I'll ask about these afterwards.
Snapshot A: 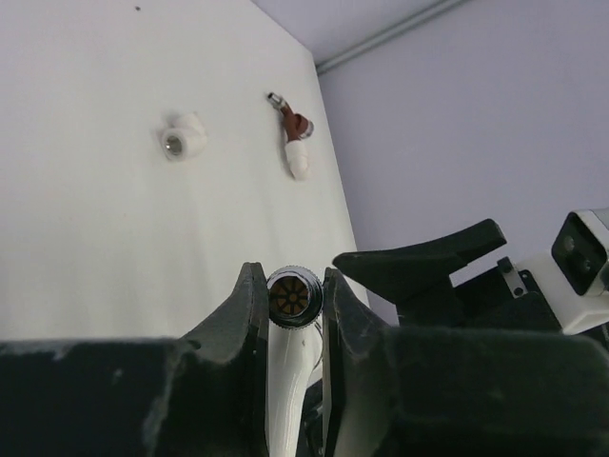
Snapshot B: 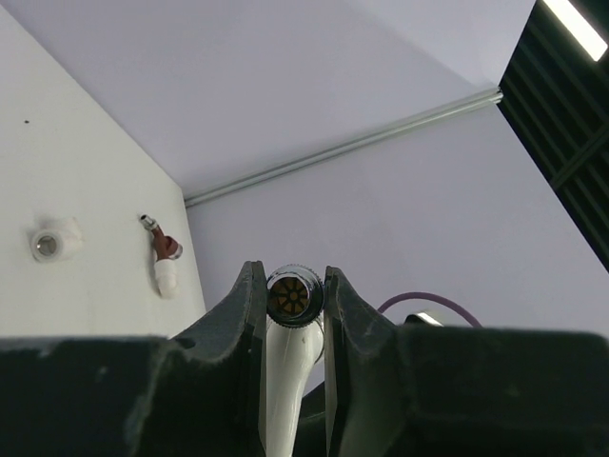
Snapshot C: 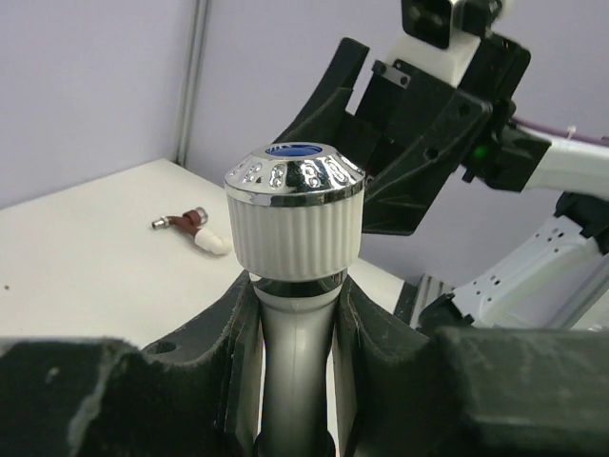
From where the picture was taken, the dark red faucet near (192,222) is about 29 inches away.
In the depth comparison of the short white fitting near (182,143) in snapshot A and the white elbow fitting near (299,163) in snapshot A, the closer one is the short white fitting.
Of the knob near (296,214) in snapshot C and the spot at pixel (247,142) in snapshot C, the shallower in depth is the knob near (296,214) in snapshot C.
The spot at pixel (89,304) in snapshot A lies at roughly 12 inches from the camera.
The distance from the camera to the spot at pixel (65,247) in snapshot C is 24 inches.
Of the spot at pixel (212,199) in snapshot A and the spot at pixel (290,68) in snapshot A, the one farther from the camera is the spot at pixel (290,68) in snapshot A.
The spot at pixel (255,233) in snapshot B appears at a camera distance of 40 inches.
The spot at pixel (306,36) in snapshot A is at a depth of 33 inches.
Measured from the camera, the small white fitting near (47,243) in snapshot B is 16 inches away.
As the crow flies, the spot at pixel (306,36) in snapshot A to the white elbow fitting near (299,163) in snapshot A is 15 inches.
